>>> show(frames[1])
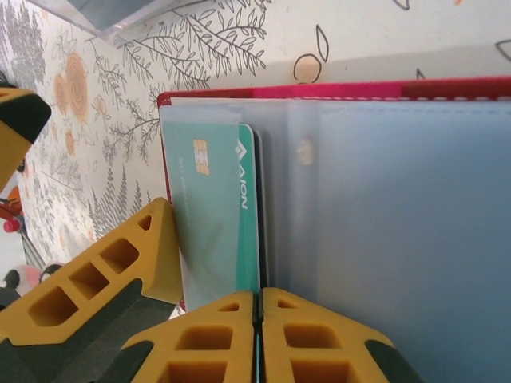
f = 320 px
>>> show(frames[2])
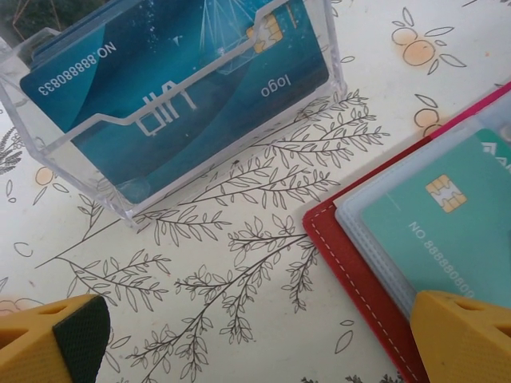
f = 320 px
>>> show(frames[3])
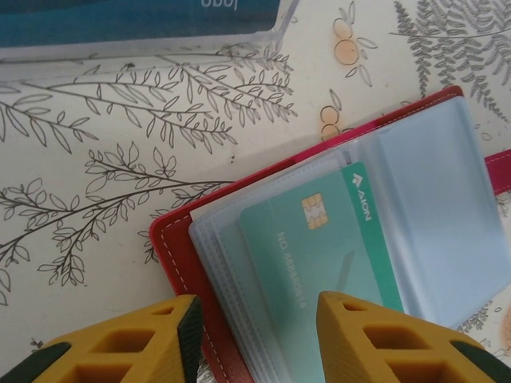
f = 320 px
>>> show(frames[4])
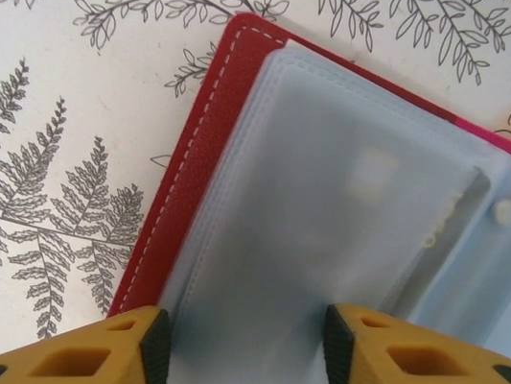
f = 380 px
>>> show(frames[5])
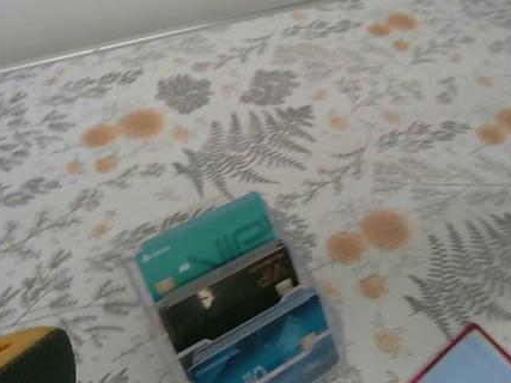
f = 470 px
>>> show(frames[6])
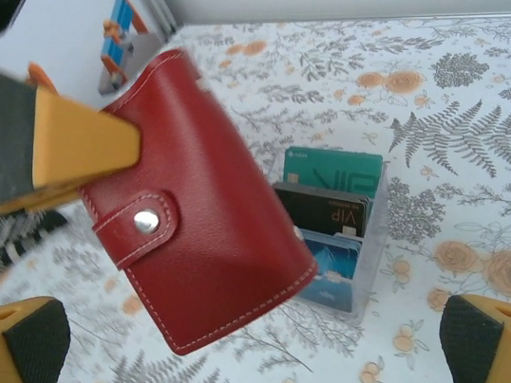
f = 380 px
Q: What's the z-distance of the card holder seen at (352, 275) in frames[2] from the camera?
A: approx. 10.7 centimeters
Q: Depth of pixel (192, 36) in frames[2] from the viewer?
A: approx. 10.1 centimeters
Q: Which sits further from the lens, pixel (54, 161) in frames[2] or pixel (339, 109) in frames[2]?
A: pixel (339, 109) in frames[2]
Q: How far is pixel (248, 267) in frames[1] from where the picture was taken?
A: approx. 9.6 centimeters
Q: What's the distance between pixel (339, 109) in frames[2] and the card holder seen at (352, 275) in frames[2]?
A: approx. 6.6 centimeters
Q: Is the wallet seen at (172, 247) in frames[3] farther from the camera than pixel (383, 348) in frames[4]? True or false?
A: true
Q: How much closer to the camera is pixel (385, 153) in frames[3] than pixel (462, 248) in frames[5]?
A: 25.3 centimeters
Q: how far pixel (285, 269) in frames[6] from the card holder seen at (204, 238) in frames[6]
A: approx. 3.3 centimeters
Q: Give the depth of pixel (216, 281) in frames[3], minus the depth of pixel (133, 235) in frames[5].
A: -29.0 centimeters
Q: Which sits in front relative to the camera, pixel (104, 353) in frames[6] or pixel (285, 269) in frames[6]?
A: pixel (285, 269) in frames[6]
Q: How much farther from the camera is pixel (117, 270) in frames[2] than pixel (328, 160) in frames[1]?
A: 5.1 centimeters
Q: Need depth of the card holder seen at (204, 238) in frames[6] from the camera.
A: approx. 14.2 centimeters
